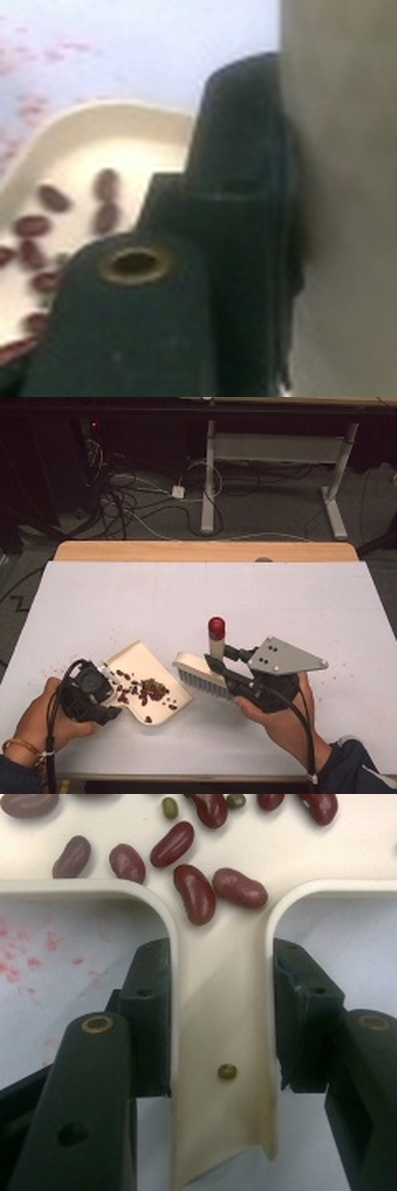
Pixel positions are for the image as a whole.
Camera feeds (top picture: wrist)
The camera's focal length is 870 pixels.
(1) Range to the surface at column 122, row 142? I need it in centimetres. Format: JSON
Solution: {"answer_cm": 35.4}
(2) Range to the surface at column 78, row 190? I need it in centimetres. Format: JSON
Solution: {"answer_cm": 33.6}
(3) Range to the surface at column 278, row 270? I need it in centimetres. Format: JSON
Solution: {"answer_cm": 8.1}
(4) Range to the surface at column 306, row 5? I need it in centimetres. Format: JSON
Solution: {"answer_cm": 8.2}
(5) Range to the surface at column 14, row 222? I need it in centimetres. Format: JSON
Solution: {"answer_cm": 32.3}
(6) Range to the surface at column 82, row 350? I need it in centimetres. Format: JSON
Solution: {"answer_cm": 6.5}
